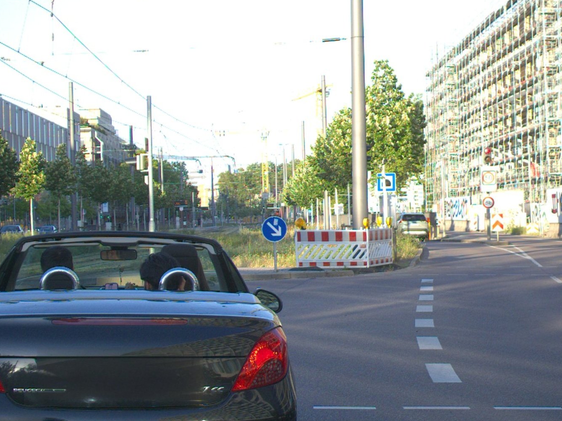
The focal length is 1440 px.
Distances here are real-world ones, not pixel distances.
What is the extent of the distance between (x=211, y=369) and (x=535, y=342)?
1119 cm

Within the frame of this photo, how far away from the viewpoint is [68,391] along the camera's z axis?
6.17 metres

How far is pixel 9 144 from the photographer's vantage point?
6193cm

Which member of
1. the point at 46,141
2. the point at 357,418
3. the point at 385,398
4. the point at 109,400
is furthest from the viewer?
the point at 46,141

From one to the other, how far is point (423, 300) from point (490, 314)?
386cm

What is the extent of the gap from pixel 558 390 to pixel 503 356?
9.43 ft

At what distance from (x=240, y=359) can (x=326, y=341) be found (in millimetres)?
10959

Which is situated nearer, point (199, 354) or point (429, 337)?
point (199, 354)

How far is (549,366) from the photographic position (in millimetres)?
14319

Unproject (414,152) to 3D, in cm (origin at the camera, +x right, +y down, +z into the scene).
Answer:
(381, -165, 4080)

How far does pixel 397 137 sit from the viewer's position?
4112 centimetres

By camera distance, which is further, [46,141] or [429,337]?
[46,141]

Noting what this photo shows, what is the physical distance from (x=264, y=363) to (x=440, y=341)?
10916 mm

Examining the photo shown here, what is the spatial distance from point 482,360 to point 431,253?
101 feet

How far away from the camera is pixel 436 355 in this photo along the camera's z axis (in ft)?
50.9

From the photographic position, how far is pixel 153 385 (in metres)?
6.21

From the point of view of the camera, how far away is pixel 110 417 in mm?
6120

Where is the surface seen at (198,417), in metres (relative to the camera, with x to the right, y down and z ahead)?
(-0.36, 0.89, 6.25)

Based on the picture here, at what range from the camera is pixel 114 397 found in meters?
6.03

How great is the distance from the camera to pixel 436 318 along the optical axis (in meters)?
21.0

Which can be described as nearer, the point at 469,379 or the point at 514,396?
the point at 514,396

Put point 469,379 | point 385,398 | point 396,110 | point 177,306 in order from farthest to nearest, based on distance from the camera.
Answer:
point 396,110 > point 469,379 > point 385,398 > point 177,306

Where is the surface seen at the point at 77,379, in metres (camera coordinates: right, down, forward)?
(-0.87, 0.72, 6.18)
